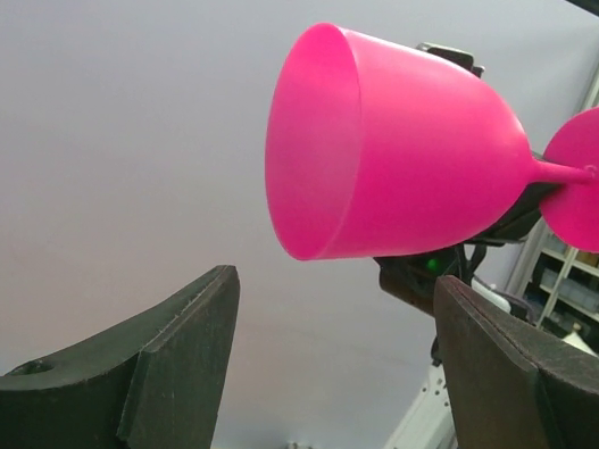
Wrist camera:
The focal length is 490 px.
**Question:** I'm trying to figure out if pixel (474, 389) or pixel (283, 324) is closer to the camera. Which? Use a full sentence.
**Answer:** Of pixel (474, 389) and pixel (283, 324), the camera is closer to pixel (474, 389).

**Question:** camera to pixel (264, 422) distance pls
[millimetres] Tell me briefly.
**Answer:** From the lens, pixel (264, 422) is about 916 millimetres away.

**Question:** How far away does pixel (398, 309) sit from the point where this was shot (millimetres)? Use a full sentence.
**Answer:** The distance from the camera to pixel (398, 309) comes out to 898 millimetres.

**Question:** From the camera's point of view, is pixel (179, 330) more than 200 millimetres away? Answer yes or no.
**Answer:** no

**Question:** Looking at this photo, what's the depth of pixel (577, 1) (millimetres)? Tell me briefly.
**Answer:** Pixel (577, 1) has a depth from the camera of 2956 millimetres.

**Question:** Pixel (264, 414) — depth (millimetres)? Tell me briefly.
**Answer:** Pixel (264, 414) lies at roughly 913 millimetres from the camera.

